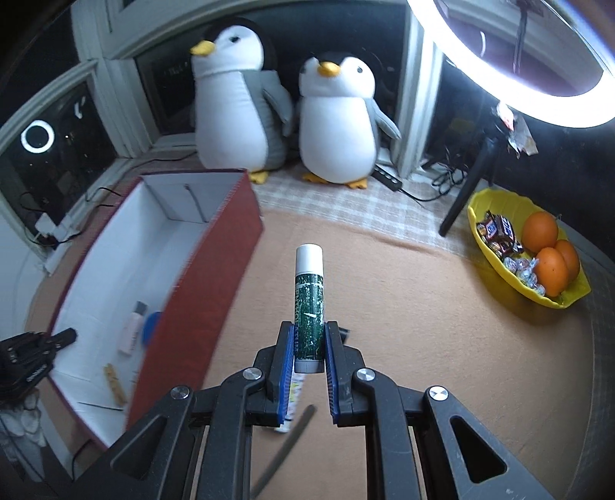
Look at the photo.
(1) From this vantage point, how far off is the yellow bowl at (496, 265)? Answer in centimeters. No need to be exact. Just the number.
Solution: 23
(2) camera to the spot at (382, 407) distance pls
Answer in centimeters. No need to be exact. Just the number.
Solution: 6
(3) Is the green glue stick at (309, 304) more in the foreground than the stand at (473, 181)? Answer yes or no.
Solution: yes
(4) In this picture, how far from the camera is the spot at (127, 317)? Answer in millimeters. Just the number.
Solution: 255
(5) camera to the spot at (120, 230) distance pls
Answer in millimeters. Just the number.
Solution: 252
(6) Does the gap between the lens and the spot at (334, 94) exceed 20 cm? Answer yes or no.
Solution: yes
